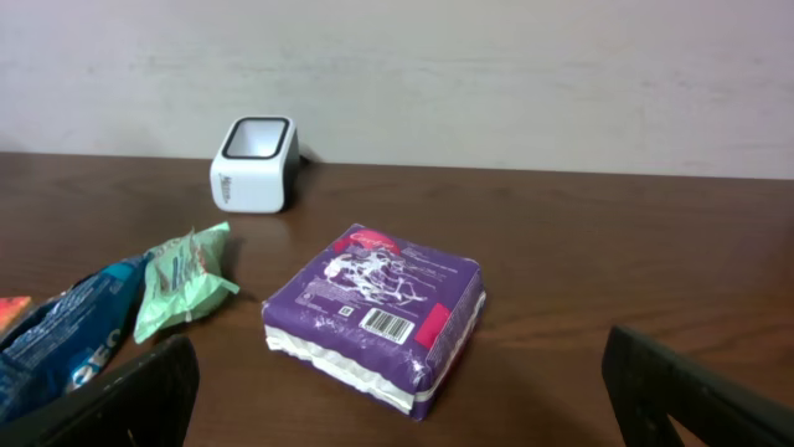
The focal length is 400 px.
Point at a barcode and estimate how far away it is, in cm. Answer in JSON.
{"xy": [390, 327], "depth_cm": 25.0}
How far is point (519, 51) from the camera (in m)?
0.52
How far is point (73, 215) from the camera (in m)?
0.50
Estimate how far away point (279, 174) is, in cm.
46.8
